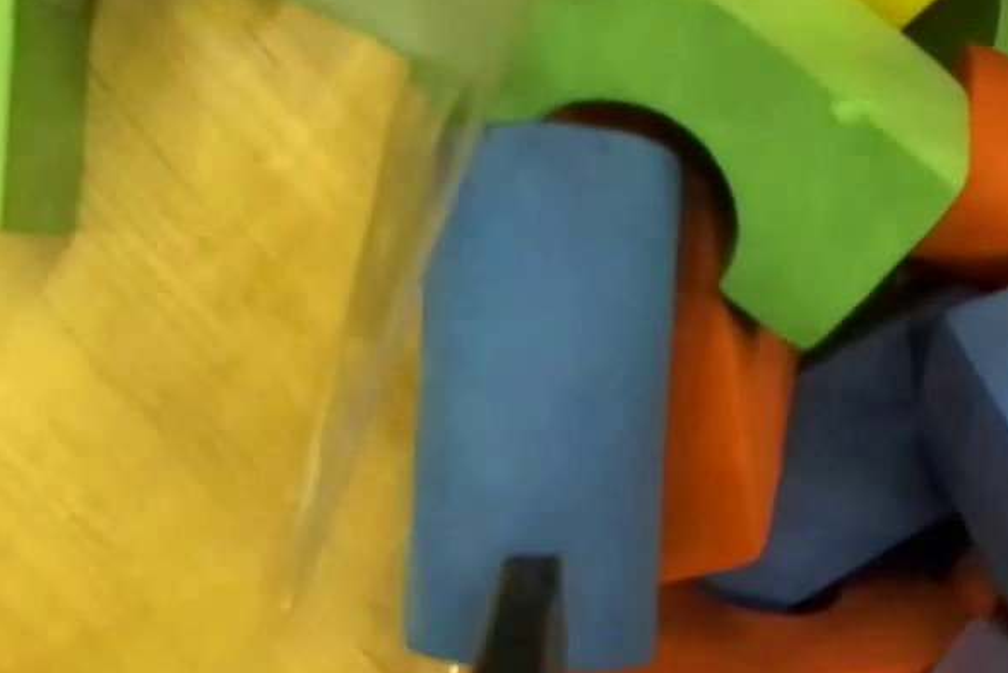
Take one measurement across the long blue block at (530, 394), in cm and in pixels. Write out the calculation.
Physical span ≈ 3.7 cm
Edges: (422, 388), (666, 403)
Apparent span = √((666 - 422)² + (403 - 388)²) = 244 px
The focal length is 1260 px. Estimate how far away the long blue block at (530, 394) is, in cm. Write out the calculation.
Depth = focal length × physical span / apparent span = 1260 × 3.7 / 244 = 19.1 cm
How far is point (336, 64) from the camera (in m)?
0.25
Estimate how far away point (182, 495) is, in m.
0.27
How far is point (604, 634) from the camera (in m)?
0.19
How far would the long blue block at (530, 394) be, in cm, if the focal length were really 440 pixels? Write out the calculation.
Depth = focal length × physical span / apparent span = 440 × 3.7 / 244 = 6.7 cm
